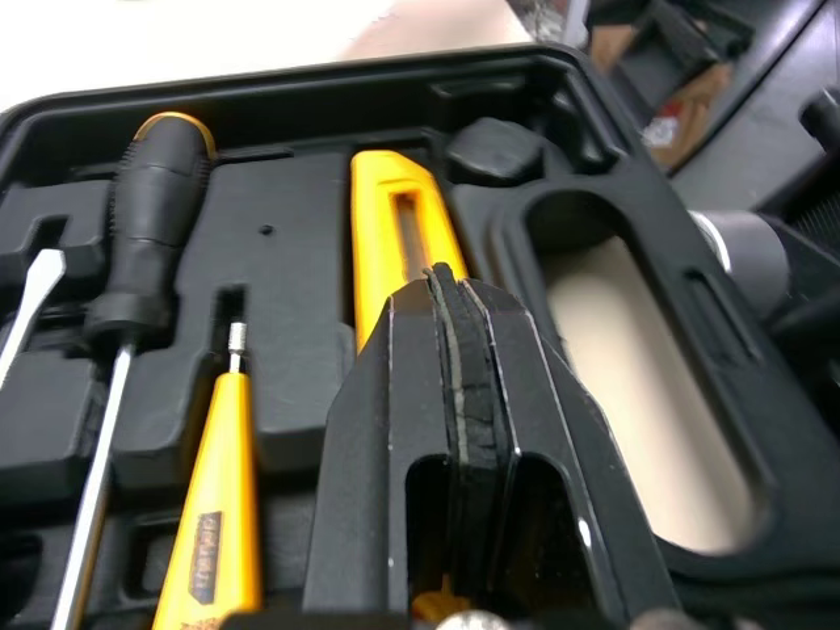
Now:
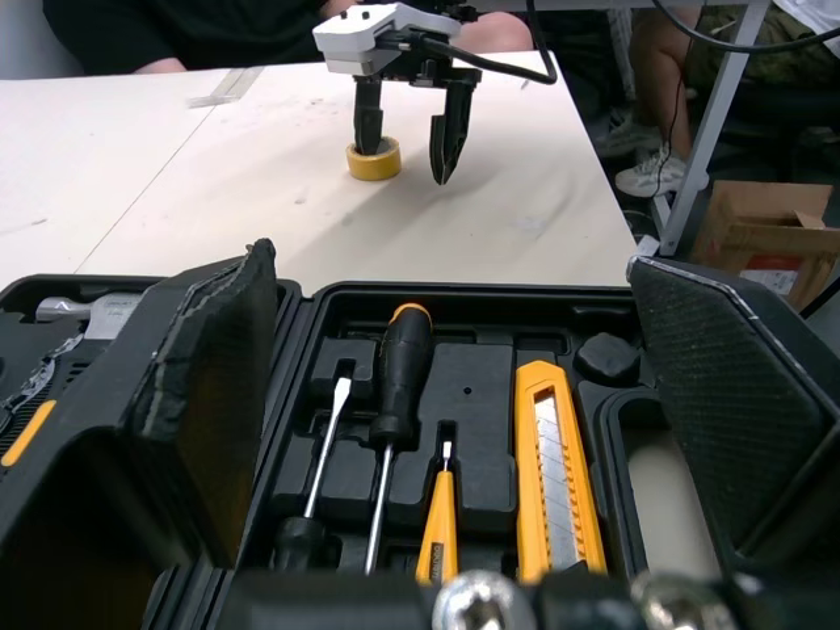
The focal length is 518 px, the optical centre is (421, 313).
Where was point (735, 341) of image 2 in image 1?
on the gripper
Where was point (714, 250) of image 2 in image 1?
hidden
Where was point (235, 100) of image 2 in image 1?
out of view
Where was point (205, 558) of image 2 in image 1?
on the gripper
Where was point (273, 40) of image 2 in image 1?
out of view
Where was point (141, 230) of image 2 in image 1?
out of view
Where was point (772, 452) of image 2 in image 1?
on the gripper
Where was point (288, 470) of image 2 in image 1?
out of view
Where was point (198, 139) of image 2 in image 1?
out of view
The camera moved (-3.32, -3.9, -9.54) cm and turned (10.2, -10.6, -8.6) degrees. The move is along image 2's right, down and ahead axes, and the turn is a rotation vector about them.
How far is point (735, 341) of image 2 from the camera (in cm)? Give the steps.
Match in image 1: it moves with the camera, so can't triangulate
Depth ≈ 6.8 cm
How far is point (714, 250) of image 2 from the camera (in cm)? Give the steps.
Match in image 1: hidden, so can't triangulate
Depth ≈ 119.3 cm
